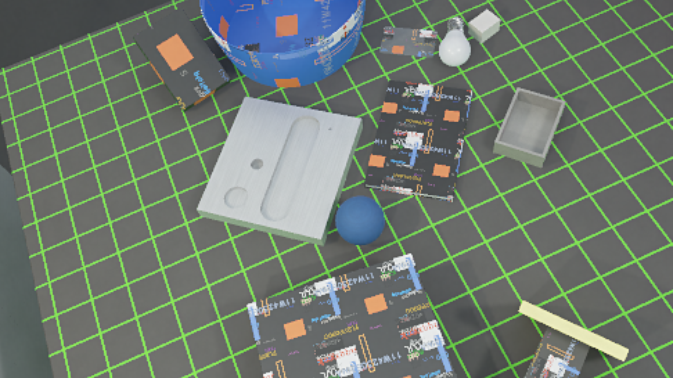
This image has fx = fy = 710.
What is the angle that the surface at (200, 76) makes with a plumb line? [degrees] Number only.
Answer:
60
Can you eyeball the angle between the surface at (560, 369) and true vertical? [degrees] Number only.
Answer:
90
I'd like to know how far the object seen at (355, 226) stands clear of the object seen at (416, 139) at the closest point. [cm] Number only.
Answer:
3.7
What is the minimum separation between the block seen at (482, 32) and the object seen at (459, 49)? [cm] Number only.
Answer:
0.7
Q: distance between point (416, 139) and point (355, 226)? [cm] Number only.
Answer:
18.6
